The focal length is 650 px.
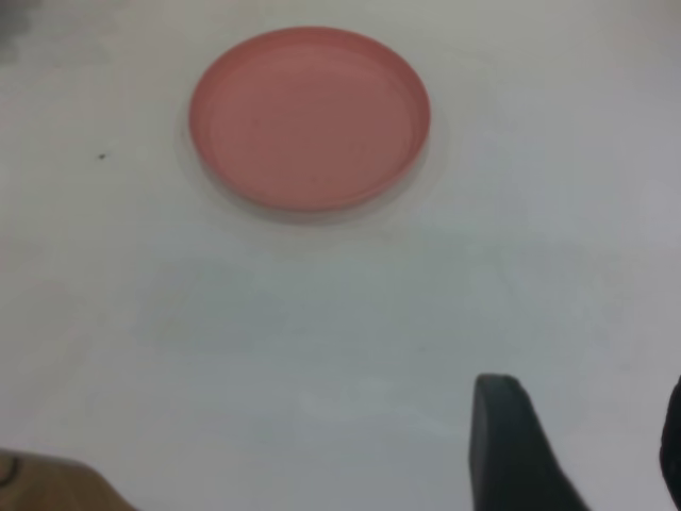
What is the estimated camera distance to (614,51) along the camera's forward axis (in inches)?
24.59

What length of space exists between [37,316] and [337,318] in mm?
218

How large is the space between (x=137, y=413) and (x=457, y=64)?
41.9 cm

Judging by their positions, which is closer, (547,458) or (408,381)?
(547,458)

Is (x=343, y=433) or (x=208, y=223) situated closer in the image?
(x=343, y=433)

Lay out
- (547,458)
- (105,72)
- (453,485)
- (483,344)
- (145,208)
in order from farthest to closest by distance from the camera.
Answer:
(105,72)
(145,208)
(483,344)
(453,485)
(547,458)

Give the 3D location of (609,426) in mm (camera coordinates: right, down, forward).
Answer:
(183, 110, 436)

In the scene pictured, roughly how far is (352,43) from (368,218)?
18.9 centimetres

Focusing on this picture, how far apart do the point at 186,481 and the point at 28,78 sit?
0.41m

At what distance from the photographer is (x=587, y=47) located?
0.63m

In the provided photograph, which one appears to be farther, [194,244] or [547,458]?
[194,244]

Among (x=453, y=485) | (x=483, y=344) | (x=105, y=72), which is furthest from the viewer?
(x=105, y=72)

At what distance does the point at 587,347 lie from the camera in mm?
465

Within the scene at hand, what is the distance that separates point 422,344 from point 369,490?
108 millimetres

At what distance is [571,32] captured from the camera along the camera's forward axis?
639mm

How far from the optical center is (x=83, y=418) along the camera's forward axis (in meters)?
0.43

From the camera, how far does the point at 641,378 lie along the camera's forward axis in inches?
17.86

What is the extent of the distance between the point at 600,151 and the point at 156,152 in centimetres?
38.0

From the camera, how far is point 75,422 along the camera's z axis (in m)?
0.43

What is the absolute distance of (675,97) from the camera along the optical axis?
594 mm

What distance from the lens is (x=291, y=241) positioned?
1.674ft

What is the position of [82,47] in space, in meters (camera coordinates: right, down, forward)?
(-0.240, -0.203, 0.621)

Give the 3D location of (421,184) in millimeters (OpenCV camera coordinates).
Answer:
(73, -64, 540)
